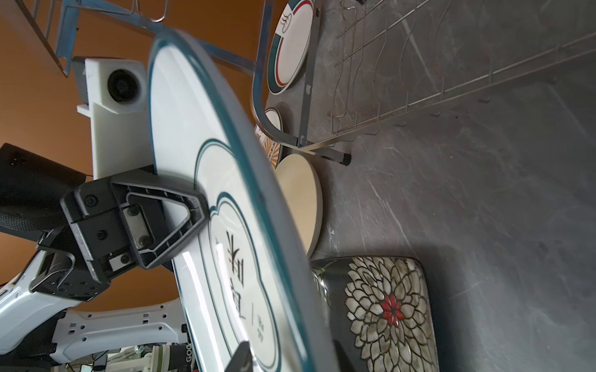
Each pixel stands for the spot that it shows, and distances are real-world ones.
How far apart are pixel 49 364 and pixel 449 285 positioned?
1.809ft

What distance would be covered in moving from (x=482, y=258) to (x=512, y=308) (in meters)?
0.037

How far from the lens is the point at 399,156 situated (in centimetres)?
31.2

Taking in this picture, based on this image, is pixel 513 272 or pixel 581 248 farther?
pixel 513 272

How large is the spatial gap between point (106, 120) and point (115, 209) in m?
0.057

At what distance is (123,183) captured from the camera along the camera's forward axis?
6.84 inches

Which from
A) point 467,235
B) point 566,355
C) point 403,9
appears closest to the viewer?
point 566,355

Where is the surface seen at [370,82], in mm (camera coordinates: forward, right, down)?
(375, 96, -129)

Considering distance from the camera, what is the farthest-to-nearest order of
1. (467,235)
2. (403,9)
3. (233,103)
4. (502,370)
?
(403,9), (467,235), (502,370), (233,103)

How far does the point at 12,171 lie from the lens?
20.0 centimetres

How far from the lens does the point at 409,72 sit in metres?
0.320

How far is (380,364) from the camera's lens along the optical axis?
233mm

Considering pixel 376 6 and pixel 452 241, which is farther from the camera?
pixel 376 6

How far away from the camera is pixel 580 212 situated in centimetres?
18.0

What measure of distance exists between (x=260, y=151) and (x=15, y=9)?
176mm

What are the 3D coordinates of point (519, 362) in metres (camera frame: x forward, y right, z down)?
(0.191, 0.155, 0.117)

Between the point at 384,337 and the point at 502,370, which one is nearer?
the point at 502,370

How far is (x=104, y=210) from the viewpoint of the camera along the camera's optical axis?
0.584 ft

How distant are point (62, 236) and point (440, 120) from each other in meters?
0.376

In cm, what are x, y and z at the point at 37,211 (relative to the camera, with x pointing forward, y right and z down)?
(20.9, -21.0, 1.9)

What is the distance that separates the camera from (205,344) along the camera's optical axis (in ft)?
0.654

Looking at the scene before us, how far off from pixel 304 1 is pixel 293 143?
15.04 inches

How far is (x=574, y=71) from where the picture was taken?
196mm
